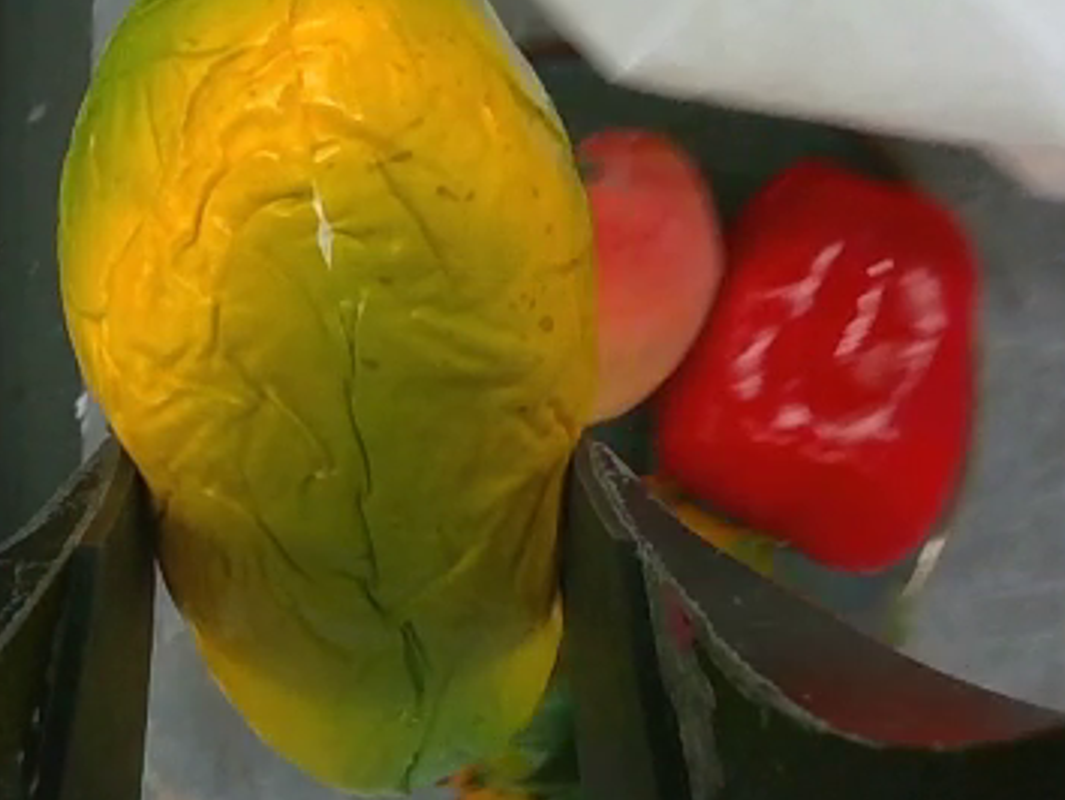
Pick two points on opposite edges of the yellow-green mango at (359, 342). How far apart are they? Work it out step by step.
Physical size: about 5.7 cm
Endpoints: (118, 438), (594, 250)
Apparent size = sqrt((594 - 118)^2 + (438 - 250)^2) = 512 px
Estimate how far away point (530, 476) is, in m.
0.13
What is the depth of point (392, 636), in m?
0.14
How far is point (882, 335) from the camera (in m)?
0.26
